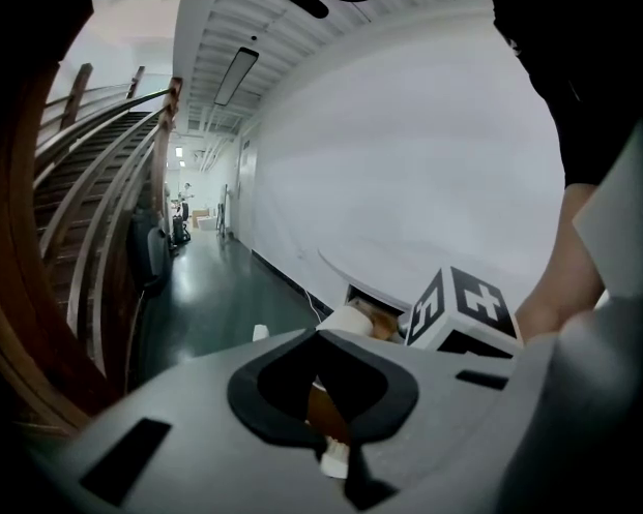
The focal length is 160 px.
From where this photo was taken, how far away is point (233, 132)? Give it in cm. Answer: 274 centimetres.
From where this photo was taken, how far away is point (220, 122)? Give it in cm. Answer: 234 centimetres.
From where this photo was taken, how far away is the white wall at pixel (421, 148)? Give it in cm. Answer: 64 centimetres.
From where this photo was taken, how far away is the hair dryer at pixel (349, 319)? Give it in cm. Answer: 20 centimetres.
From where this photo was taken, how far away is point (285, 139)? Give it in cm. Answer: 147 centimetres.
